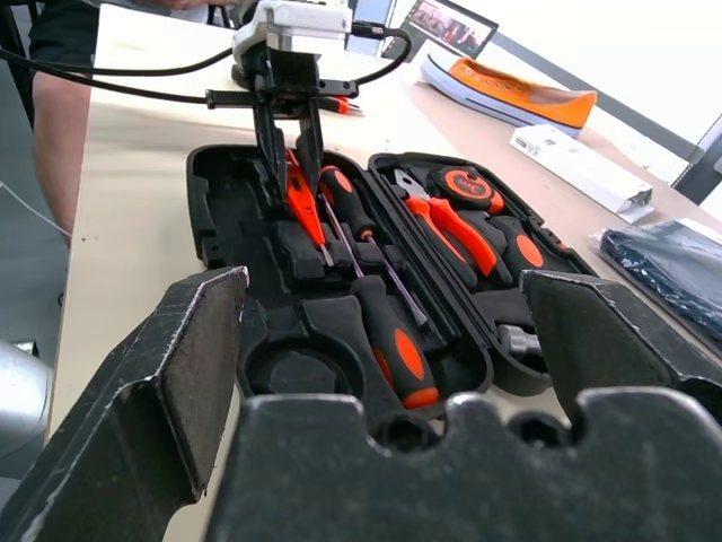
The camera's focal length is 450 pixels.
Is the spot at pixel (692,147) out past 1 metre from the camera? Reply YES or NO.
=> NO.
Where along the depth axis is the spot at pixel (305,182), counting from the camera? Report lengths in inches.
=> 13.1 inches.
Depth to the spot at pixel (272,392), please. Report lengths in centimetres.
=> 21.1 centimetres.
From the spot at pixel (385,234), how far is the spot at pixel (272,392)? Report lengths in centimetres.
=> 15.3 centimetres.
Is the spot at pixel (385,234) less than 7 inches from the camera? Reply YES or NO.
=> NO.
